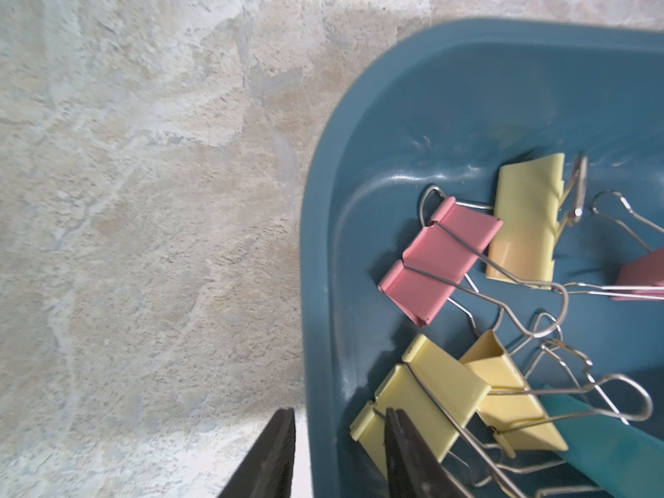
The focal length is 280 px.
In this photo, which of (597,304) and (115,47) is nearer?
(115,47)

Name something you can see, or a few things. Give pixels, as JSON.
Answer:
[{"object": "storage box", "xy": [320, 259]}]

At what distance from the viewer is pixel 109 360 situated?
109 mm

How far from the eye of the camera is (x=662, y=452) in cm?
9.2

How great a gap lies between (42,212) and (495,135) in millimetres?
171

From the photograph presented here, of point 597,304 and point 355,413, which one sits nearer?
point 355,413

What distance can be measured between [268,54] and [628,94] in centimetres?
15.0

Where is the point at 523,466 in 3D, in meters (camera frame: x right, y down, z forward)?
(0.081, 0.086, 0.112)

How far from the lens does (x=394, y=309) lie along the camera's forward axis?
4.43 inches

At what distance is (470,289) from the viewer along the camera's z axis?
0.117 meters

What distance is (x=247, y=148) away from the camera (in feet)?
0.381

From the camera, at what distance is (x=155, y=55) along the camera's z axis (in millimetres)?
111

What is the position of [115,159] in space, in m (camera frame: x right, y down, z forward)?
(-0.081, -0.031, 0.109)

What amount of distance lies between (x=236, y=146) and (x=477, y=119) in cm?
9.4

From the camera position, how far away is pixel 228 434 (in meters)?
0.113

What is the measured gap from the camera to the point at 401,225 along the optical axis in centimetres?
11.5

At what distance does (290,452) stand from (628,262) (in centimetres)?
17.8
